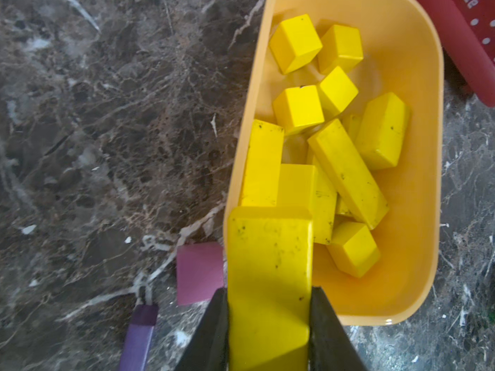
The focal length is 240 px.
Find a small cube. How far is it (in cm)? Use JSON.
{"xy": [354, 250], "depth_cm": 19.3}
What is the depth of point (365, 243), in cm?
19.8
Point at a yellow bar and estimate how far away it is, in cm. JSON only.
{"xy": [269, 248], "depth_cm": 8.0}
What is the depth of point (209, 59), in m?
0.203
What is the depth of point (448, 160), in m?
0.294
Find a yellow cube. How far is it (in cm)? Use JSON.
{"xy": [295, 44], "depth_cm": 19.7}
